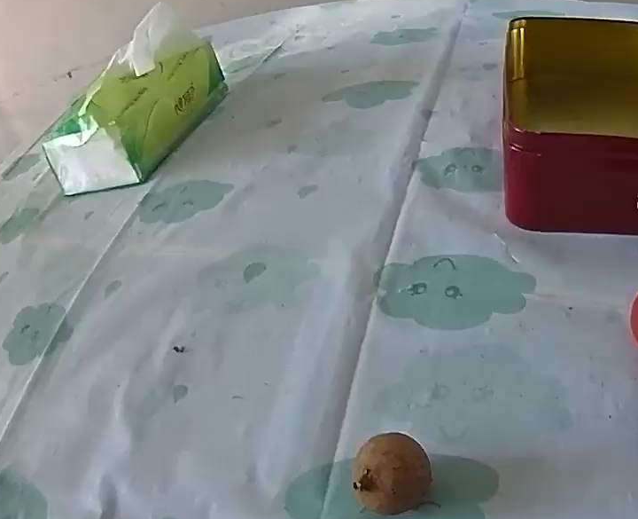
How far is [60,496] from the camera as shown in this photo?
203 mm

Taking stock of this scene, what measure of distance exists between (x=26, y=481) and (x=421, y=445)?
0.187m

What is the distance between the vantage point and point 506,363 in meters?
0.190

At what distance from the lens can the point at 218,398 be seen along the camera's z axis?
21.6 centimetres

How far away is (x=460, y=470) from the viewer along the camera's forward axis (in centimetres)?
16.3

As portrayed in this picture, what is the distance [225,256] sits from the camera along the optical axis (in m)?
0.285

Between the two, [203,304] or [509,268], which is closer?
[509,268]

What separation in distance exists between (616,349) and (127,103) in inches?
13.91

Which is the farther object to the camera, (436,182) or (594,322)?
(436,182)

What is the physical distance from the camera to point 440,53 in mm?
427

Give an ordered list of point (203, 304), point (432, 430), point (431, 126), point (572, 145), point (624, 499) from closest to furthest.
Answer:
point (624, 499) < point (432, 430) < point (572, 145) < point (203, 304) < point (431, 126)

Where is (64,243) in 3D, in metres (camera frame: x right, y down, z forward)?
(-0.182, -0.019, 0.359)

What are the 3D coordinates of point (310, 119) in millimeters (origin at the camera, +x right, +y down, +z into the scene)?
(-10, -99, 382)

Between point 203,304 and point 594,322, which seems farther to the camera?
point 203,304

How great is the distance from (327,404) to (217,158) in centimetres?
22.8

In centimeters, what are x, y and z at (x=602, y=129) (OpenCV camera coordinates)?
(16.3, -8.5, 29.3)

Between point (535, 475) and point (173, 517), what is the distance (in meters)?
0.131

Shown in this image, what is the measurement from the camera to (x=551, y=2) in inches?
19.76

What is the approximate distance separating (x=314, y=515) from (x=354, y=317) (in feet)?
0.285

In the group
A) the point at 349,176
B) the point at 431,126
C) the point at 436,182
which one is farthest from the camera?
the point at 431,126

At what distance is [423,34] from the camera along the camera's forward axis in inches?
18.65

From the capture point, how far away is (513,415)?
0.566 ft

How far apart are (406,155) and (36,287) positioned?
24.8cm
